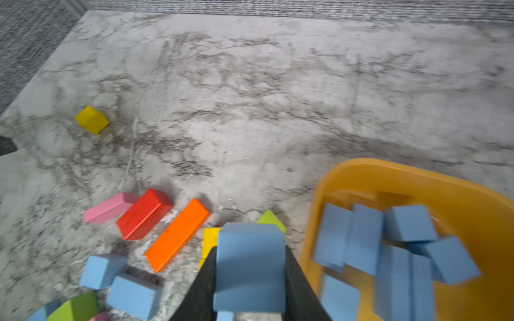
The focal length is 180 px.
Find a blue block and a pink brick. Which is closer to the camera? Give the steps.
Blue block: pixel (250, 259), depth ≈ 7.9 cm
Pink brick: pixel (116, 205), depth ≈ 24.9 cm
Compare the depths: 7.9 < 24.9
Answer: blue block
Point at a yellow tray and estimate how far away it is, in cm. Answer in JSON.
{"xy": [352, 185], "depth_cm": 21.2}
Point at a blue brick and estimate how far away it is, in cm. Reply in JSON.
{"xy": [106, 265], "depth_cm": 21.9}
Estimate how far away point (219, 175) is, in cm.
26.6
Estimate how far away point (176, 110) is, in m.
0.329
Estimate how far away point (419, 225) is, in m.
0.171
